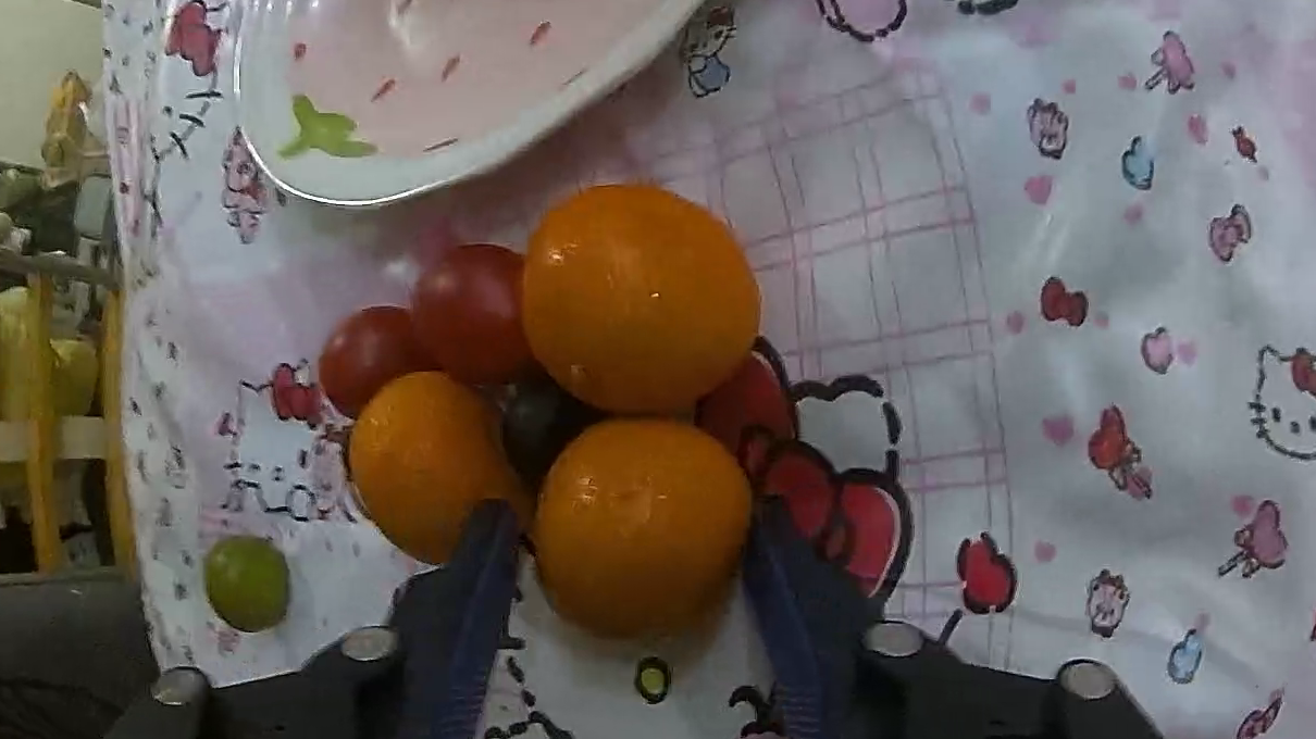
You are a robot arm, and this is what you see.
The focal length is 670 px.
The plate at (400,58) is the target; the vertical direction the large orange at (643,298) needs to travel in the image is up.
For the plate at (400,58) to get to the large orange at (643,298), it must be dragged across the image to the right.
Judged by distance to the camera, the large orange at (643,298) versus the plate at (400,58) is closer.
